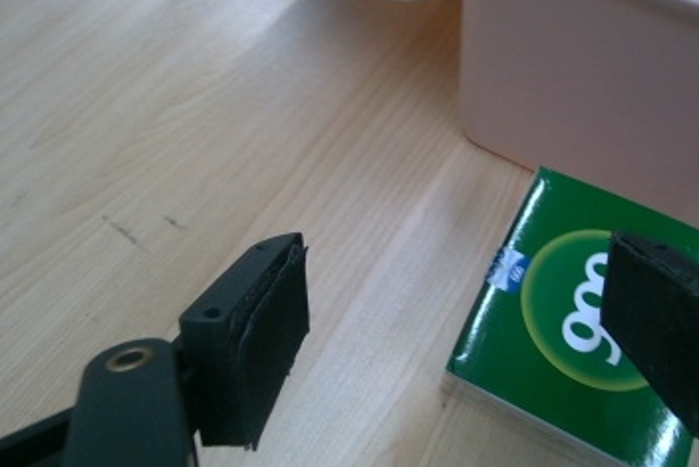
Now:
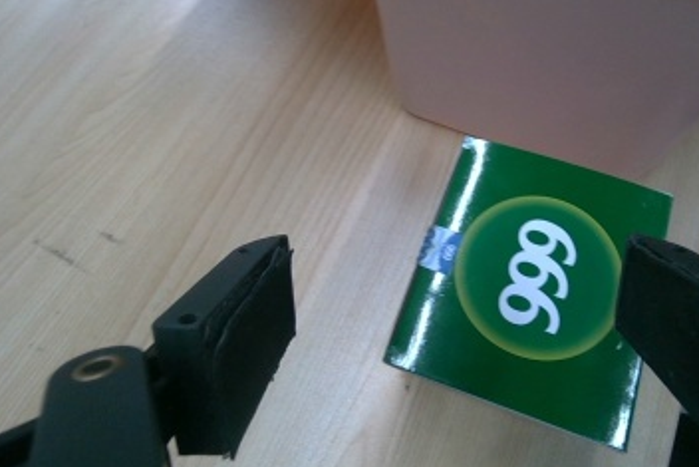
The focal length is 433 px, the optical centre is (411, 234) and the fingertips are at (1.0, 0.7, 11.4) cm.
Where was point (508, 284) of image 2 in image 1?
[572, 311]
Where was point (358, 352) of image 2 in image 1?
[399, 363]
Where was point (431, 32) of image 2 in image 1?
[510, 68]
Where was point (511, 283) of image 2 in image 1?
[575, 310]
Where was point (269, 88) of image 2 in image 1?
[338, 101]
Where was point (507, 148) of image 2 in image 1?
[577, 181]
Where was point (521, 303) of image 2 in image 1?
[584, 331]
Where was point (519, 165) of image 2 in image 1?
[588, 199]
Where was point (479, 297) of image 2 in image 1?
[544, 320]
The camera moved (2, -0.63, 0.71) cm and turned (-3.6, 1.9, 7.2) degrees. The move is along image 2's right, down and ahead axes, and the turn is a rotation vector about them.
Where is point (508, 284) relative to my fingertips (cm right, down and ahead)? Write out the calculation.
Same point in image 1: (572, 311)
Lens distortion: small
Without the rotation = (572, 311) rotated by (3.6, -1.9, -7.2) degrees = (561, 263)
Shift in x = 561 − 508 = 53 px
Pixels from centre = 561 − 411 = 150 px
Depth = (focal length × move right − pixels from centre × move ahead) ÷ shift = (433 × 2 − 150 × 0.71) ÷ 53 = (866 − 106.5) ÷ 53 = 759.5 ÷ 53 = 14.3 cm
Right of the camera = (x − centre x) × depth ÷ focal length = (508 − 411) × 14.3 ÷ 433 = 3.2 cm
Down from the camera = (y − centre y) × depth ÷ focal length = (284 − 234) × 14.3 ÷ 433 = 1.7 cm
Offset = (right, down, depth) − fingertips = (3.2, 1.7, 14.3) − (1.0, 0.7, 11.4) = (2.2, 1.0, 2.9) cm
Would the fingertips close on that exact spot? no
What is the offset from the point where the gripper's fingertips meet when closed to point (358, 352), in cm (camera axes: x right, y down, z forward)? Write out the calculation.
Same point in image 1: (399, 363)
Lens distortion: small
Without the rotation = (399, 363) rotated by (3.6, -1.9, -7.2) degrees = (399, 335)
Shift in x = 399 − 358 = 41 px
Pixels from centre = 399 − 411 = -12 px
Depth = (focal length × move right − pixels from centre × move ahead) ÷ shift = (433 × 2 − (-12) × 0.71) ÷ 41 = (866 − (-8.52)) ÷ 41 = 874.52 ÷ 41 = 21.3 cm
Right of the camera = (x − centre x) × depth ÷ focal length = (358 − 411) × 21.3 ÷ 433 = -2.6 cm
Down from the camera = (y − centre y) × depth ÷ focal length = (352 − 234) × 21.3 ÷ 433 = 5.8 cm
Offset = (right, down, depth) − fingertips = (-2.6, 5.8, 21.3) − (1.0, 0.7, 11.4) = (-3.6, 5.1, 9.9) cm
Would the fingertips close on that exact spot? no
